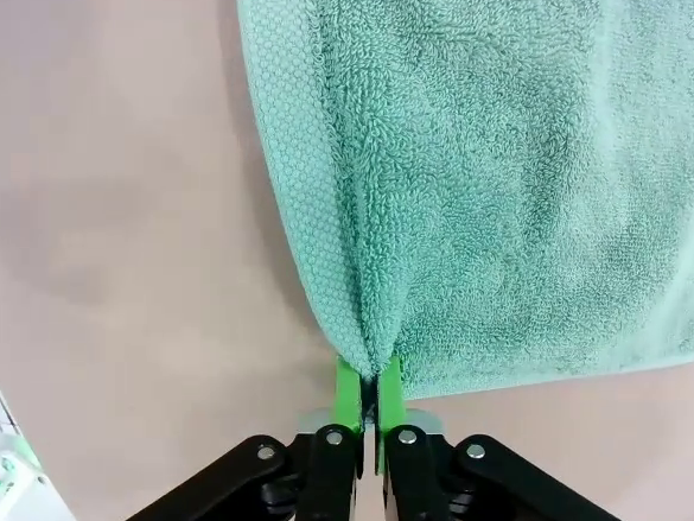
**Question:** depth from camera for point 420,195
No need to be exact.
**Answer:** Around 0.13 meters.

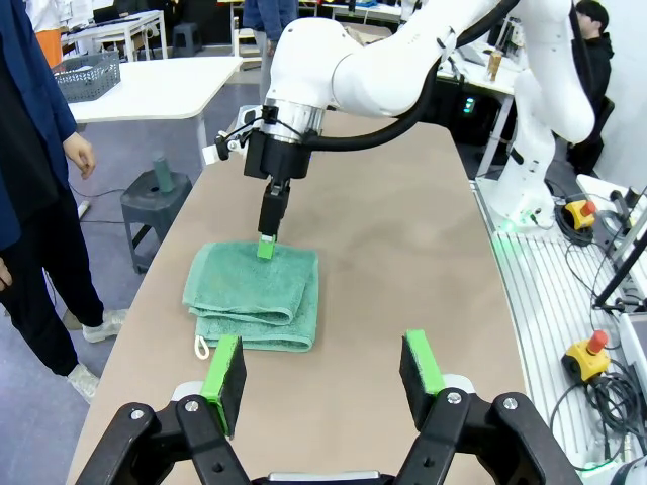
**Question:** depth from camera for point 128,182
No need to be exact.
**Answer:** Around 2.17 meters.

